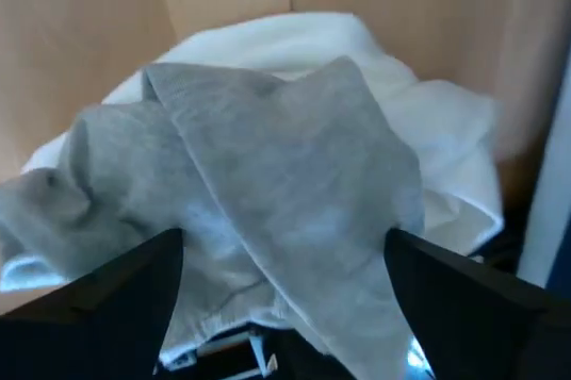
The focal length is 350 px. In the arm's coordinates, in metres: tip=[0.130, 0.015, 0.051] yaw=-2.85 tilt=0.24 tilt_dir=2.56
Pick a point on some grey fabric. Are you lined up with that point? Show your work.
Grey fabric: at (232, 213)
Spot straight below the gripper: (285, 250)
Error right in the image ≈ -0.017 m
Error up in the image ≈ 0.019 m
Image right, in the arm's axes = (cos(yaw), sin(yaw)) = (cos(-2.85), sin(-2.85)) = (-0.958, -0.287)
Image up, in the arm's axes = (-sin(yaw), cos(yaw)) = (0.287, -0.958)
Move = error right × image right + error up × image up = -0.017 × (-0.958, -0.287) + 0.019 × (0.287, -0.958) = (0.022, -0.013) m
Goal = tip + move = (0.130, 0.015) + (0.022, -0.013) = (0.152, 0.002) m
Length of the move = √(0.022² + (-0.013)²) = 0.026 m
Lined up (within 0.02 m)? 0.026 ≥ 0.02, so no
